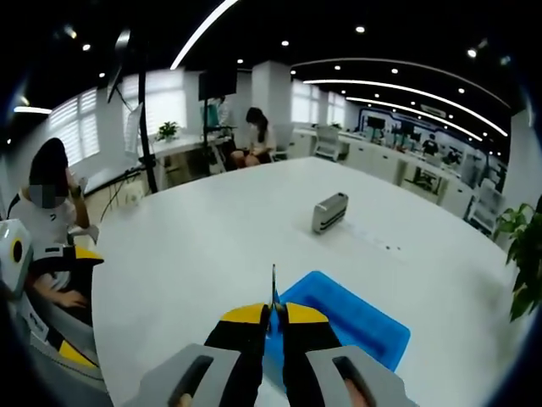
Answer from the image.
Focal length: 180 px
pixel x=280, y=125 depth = 2010 mm.
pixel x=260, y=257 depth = 328 mm.
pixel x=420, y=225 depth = 431 mm.
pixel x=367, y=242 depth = 368 mm.
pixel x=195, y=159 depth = 2296 mm.
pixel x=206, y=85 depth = 1320 mm.
